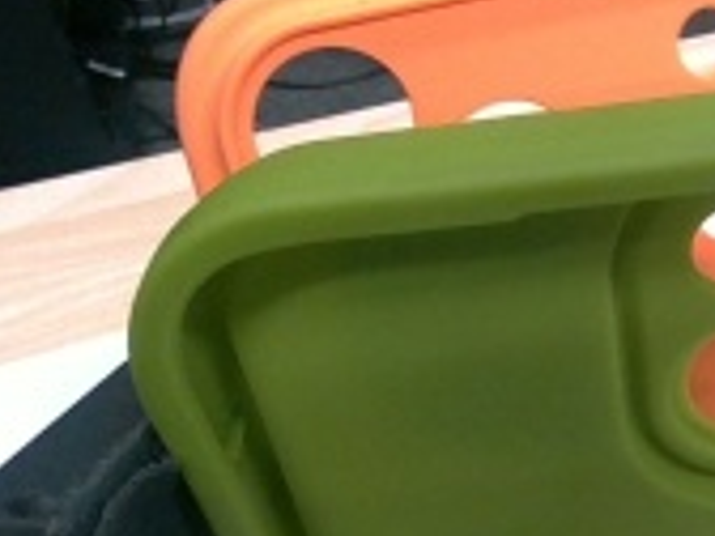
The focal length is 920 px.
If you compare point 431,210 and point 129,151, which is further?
point 129,151

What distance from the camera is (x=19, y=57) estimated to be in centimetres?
115.5

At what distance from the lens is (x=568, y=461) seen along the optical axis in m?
0.07

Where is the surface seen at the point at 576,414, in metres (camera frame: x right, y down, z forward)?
(0.018, 0.012, 0.073)

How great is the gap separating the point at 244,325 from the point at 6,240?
0.27 metres

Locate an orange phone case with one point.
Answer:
[508,14]

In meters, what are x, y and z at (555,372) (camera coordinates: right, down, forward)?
(0.016, 0.008, 0.071)

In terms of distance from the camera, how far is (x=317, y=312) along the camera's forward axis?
0.07 meters

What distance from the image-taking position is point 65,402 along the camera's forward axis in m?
0.26

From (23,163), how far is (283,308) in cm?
123.8

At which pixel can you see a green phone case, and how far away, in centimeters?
[657, 508], 7.6 centimeters

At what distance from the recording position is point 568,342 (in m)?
0.07

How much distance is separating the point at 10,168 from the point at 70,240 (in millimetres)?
979

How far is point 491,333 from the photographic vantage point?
7.0 centimetres

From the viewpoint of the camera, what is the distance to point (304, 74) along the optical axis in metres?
1.48

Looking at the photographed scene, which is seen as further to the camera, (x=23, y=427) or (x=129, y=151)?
(x=129, y=151)

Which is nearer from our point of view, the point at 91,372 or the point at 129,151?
the point at 91,372

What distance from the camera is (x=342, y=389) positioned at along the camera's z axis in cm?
7.4

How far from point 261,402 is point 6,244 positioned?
0.876ft
